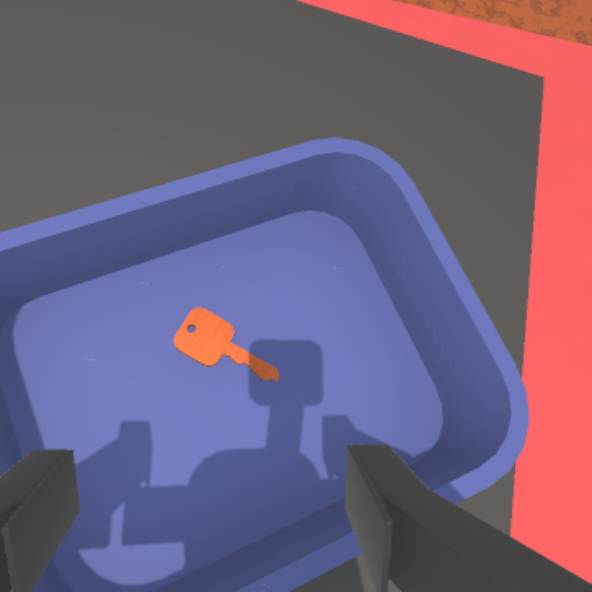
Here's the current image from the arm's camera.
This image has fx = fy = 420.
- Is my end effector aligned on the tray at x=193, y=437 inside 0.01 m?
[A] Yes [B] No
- B
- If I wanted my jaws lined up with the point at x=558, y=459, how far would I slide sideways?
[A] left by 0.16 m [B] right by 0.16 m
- B
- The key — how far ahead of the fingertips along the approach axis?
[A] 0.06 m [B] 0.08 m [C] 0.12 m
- B
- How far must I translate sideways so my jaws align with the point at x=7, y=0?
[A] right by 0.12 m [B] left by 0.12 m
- B
